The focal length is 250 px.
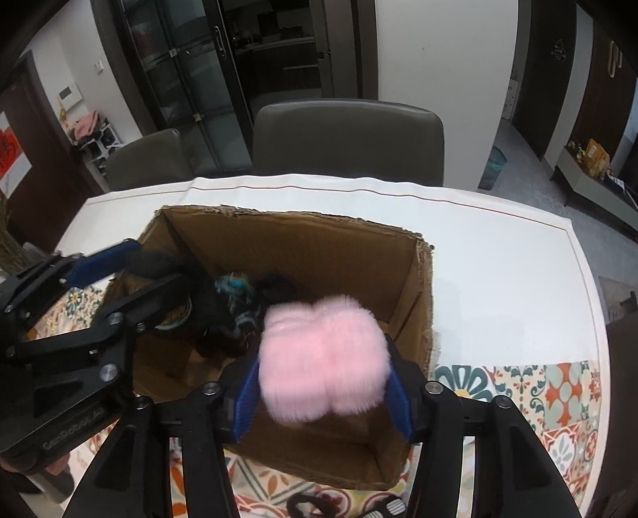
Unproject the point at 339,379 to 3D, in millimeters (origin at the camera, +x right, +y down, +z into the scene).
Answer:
(8, 46, 88)

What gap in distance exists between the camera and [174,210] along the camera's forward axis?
7.82 inches

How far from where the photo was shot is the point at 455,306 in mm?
269

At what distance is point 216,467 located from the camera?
4.2 centimetres

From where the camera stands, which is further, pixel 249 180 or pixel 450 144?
pixel 450 144

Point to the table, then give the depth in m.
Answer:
[499, 270], 0.286 m

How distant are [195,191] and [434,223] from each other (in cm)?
45.9

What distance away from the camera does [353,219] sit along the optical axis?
16.1 centimetres

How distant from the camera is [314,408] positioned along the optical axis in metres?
0.087

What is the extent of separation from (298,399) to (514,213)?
46.4 cm

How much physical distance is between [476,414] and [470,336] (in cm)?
22.0

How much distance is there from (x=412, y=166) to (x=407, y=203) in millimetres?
95

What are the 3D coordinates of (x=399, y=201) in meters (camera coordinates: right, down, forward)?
(0.128, -0.093, 0.378)

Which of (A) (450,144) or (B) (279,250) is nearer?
(B) (279,250)

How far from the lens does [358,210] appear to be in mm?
376

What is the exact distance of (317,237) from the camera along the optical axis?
7.06 inches

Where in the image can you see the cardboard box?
(415, 279)

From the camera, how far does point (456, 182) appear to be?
47.40 inches

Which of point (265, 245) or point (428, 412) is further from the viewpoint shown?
point (265, 245)
